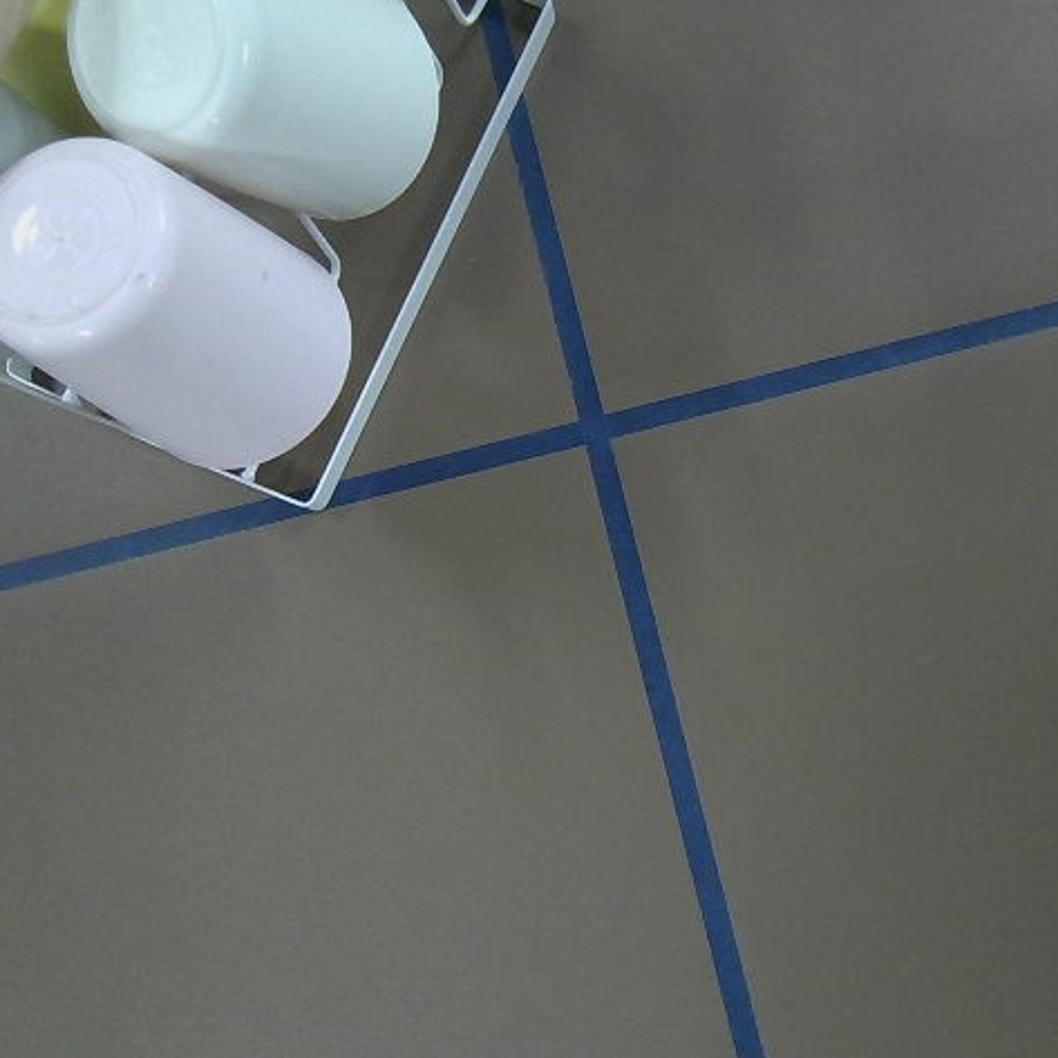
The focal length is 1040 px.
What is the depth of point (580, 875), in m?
0.391
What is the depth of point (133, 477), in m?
0.412
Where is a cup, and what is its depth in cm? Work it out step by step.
Location: (291, 95)
Endpoints: (86, 101), (437, 101)
Span in pixels = 437 - 86 = 351 px
Real span ≈ 10.1 cm
Distance = focal length · real span / span in pixels = 1040 · 10.1 / 351 = 29.9 cm
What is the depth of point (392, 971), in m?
0.389
